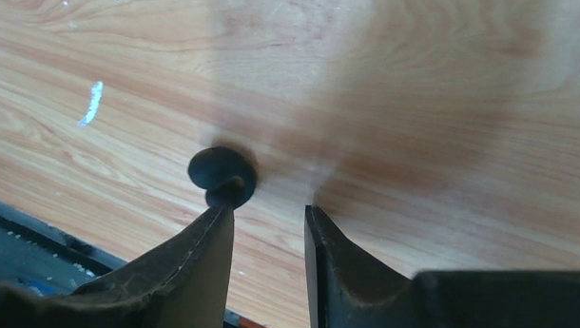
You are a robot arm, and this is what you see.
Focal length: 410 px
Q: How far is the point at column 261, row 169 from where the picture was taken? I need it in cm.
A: I'd say 14.9 cm.
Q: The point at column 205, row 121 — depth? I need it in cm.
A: Depth: 14.7 cm.
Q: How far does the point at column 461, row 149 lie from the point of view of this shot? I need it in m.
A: About 0.112 m from the camera.
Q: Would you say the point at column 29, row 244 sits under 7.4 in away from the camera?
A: no
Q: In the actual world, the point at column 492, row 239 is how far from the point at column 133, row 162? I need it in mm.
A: Best guess: 144 mm.
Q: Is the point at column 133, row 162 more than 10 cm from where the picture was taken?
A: yes
